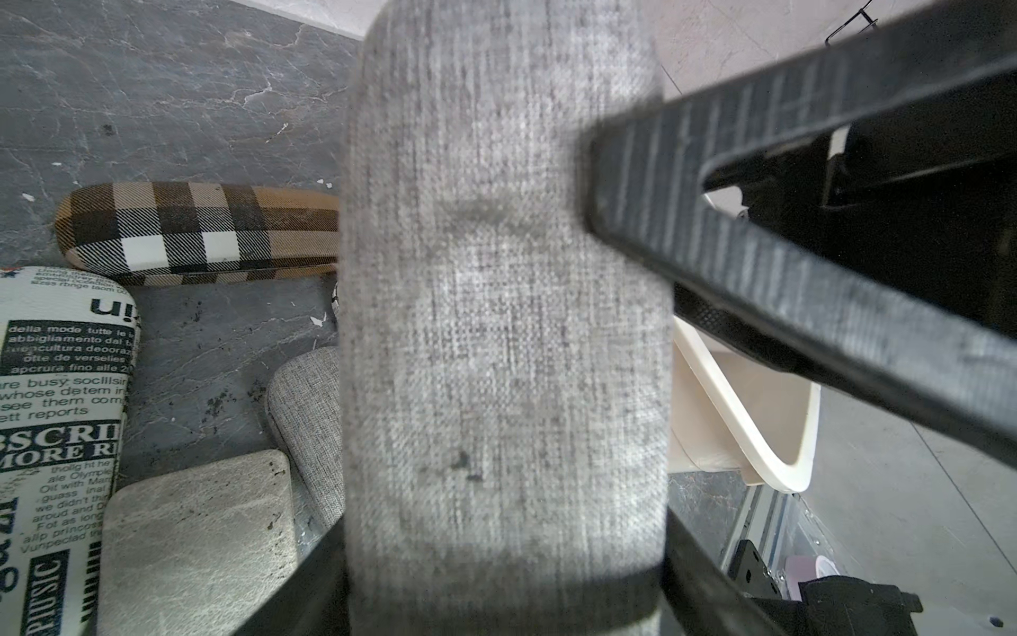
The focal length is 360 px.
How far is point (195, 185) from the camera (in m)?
0.23
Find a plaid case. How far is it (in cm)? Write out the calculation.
Position in the image: (164, 232)
Edges: (196, 183), (196, 283)
Size in pixels = 283 − 183 = 100 px
Real size ≈ 6.0 cm
Depth = focal length × real size ÷ size in pixels = 360 × 6.0 ÷ 100 = 21.6 cm
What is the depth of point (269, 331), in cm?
24.4
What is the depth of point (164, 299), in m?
0.22
